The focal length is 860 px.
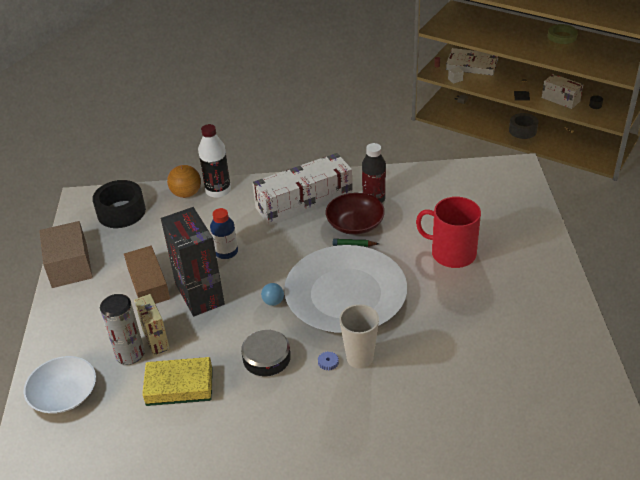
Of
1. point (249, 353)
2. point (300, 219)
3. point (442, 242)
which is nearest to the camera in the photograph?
point (249, 353)

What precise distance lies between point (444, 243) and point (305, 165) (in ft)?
1.190

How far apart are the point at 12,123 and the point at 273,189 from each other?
7.507ft

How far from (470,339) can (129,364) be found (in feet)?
1.998

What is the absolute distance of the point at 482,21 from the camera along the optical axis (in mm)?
3314

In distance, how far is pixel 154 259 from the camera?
1.662 metres

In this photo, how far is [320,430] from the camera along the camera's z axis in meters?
1.402

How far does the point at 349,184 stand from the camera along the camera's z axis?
1.823 meters

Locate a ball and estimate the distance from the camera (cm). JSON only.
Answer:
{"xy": [272, 294], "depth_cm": 158.7}

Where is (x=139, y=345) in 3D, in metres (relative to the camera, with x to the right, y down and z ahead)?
(-0.318, 0.186, 1.511)

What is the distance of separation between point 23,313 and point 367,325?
1.704 meters

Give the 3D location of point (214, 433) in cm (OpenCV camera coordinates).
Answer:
(-17.3, 31.8, 140.8)

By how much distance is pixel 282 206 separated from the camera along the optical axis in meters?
1.771

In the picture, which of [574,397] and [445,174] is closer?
[574,397]

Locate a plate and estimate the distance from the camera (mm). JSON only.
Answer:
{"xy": [344, 285], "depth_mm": 1641}

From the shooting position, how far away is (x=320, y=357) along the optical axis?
4.936 feet

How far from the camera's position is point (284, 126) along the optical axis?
3547 mm

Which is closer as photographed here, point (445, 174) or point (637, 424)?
point (637, 424)

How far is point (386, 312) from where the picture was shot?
156.9 centimetres
